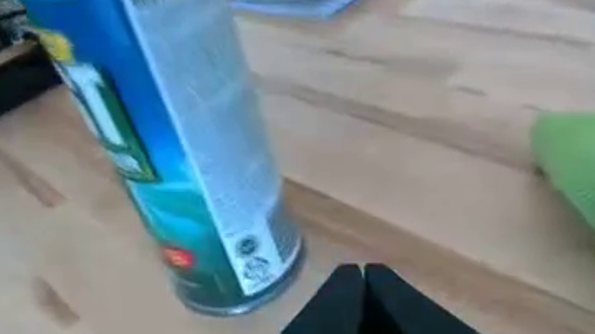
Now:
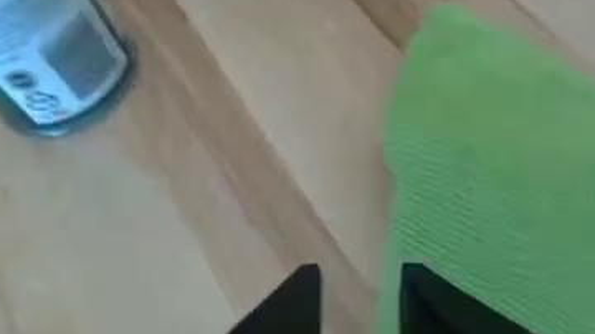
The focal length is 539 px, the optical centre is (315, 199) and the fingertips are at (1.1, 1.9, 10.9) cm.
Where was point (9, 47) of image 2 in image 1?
[248, 214]
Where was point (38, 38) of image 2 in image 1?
[266, 207]
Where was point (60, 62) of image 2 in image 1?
[274, 230]
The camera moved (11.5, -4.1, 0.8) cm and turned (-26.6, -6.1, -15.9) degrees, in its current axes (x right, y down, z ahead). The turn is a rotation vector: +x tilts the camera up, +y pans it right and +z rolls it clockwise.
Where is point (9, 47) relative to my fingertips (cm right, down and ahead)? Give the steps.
Match in image 1: (248, 214)
Lens distortion: small
With the camera's turn undone = (248, 214) rotated by (26.6, 6.1, 15.9) degrees = (338, -62)
Shift in x = 338 - 9 = 329 px
Pixels from centre = 338 - 315 = 23 px
Depth = (focal length * move right - pixels from centre * move ahead) / shift = (539 * 11.5 - 23 * 0.8) / 329 = (6198.5 - 18.4) / 329 = 6180.1 / 329 = 18.8 cm
Right of the camera: about -10.8 cm
Down from the camera: about -5.4 cm
From the fingertips = (right, down, depth) - fingertips = (-10.8, -5.4, 18.8) - (1.1, 1.9, 10.9) = (-11.9, -7.3, 7.9) cm
Would closing now pinch that exact spot? no
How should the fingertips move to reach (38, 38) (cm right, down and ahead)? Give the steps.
Match in image 1: (266, 207)
Lens distortion: small
With the camera's turn undone = (266, 207) rotated by (26.6, 6.1, 15.9) degrees = (359, -65)
Shift in x = 359 - 38 = 321 px
Pixels from centre = 359 - 315 = 44 px
Depth = (focal length * move right - pixels from centre * move ahead) / shift = (539 * 11.5 - 44 * 0.8) / 321 = (6198.5 - 35.2) / 321 = 6163.3 / 321 = 19.2 cm
Right of the camera = (x - centre x) * depth / focal length = (38 - 315) * 19.2 / 539 = -9.9 cm
Down from the camera = (y - centre y) * depth / focal length = (38 - 199) * 19.2 / 539 = -5.7 cm
From the fingertips = (right, down, depth) - fingertips = (-9.9, -5.7, 19.2) - (1.1, 1.9, 10.9) = (-11.0, -7.6, 8.3) cm
Would closing now pinch that exact spot? no
